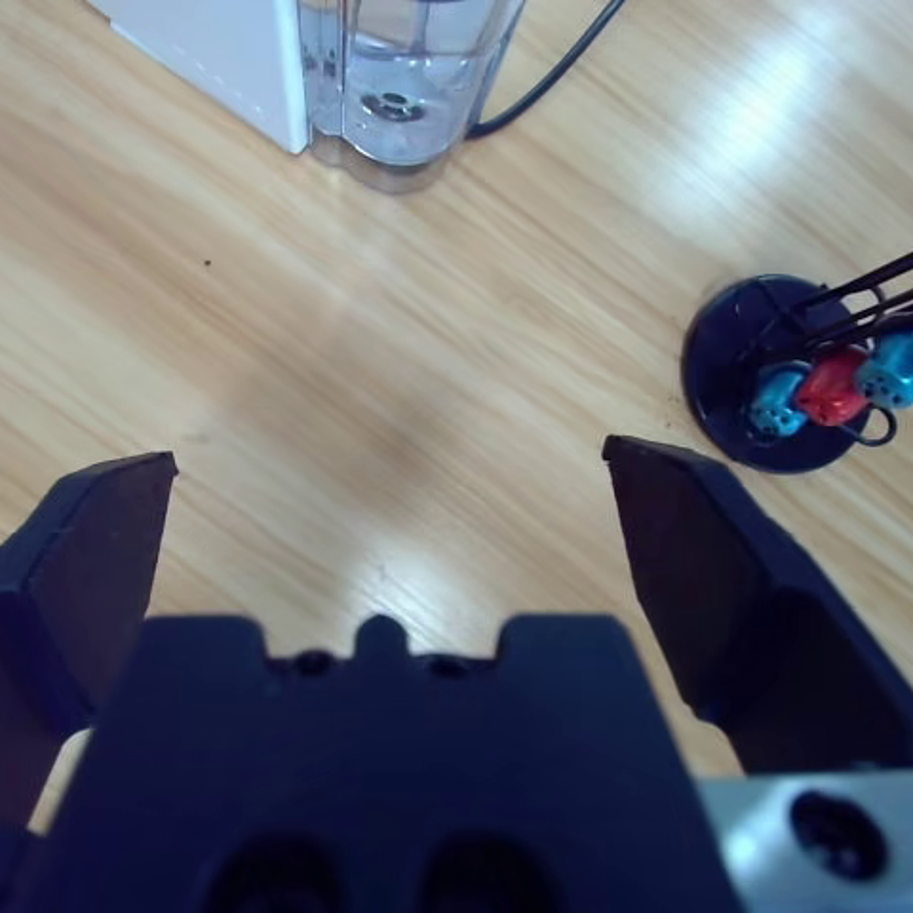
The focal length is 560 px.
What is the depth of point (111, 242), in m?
0.293
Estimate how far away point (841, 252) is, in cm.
32.4
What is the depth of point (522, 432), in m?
0.304
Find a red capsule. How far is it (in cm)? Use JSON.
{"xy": [830, 398], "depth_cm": 24.5}
